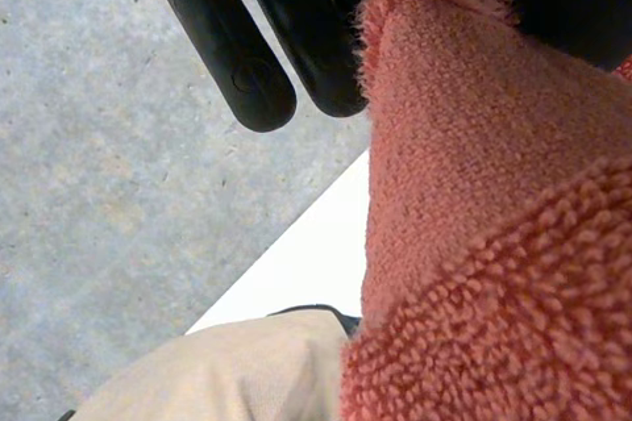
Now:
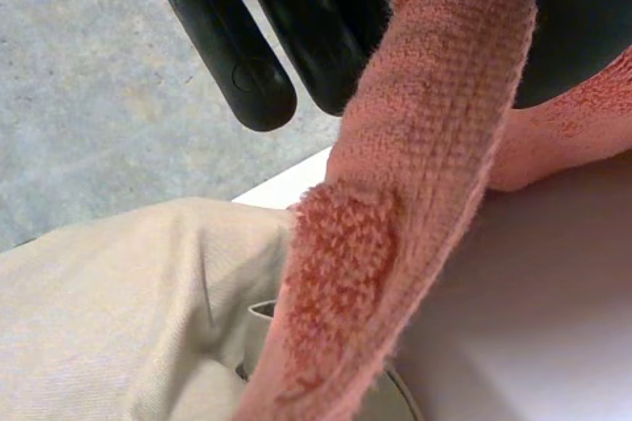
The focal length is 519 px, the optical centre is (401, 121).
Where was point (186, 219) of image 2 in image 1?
[222, 371]
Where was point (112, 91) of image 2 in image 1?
[93, 212]
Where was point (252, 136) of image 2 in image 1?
[242, 211]
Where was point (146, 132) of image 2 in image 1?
[138, 240]
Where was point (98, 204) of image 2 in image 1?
[112, 324]
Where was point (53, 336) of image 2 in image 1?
out of view
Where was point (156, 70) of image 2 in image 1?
[129, 178]
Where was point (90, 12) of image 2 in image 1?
[47, 143]
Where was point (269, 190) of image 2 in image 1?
[274, 258]
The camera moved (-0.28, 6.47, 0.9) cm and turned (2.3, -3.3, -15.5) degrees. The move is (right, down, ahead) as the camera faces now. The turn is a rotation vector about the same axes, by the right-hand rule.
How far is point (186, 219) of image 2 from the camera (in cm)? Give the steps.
Match in image 1: (222, 371)
Lens distortion: small
Corrected for the turn = (222, 371) rotated by (-2.3, 3.3, 15.5) degrees = (189, 338)
Parallax in y = 338 - 219 = 119 px
Pixels from centre = 338 - 121 = 217 px
Depth = (focal length × move down - pixels from centre × move ahead) / parallax = (519 × 6.47 - 217 × 0.9) / 119 = (3357.93 - 195.3) / 119 = 3162.63 / 119 = 26.6 cm
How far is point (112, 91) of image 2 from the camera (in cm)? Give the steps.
Match in image 1: (93, 212)
Lens distortion: small
Corrected for the turn = (93, 212) rotated by (-2.3, 3.3, 15.5) degrees = (115, 150)
Parallax in y = 150 - 91 = 59 px
Pixels from centre = 150 - 121 = 29 px
Depth = (focal length × move down - pixels from centre × move ahead) / parallax = (519 × 6.47 - 29 × 0.9) / 59 = (3357.93 - 26.1) / 59 = 3331.83 / 59 = 56.5 cm
